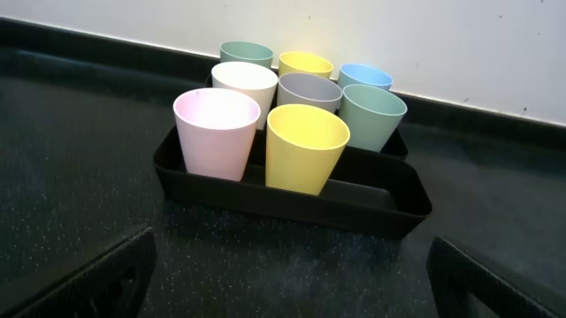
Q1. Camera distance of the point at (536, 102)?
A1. About 47.3 centimeters.

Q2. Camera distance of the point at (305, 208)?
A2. About 26.2 centimeters.

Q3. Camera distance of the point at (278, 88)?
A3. About 33.2 centimeters.

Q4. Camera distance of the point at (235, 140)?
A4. About 24.1 centimeters.

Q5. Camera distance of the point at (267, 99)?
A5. About 32.5 centimeters.

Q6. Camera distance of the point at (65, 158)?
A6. About 29.9 centimeters.

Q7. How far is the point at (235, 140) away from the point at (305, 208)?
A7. About 8.8 centimeters.

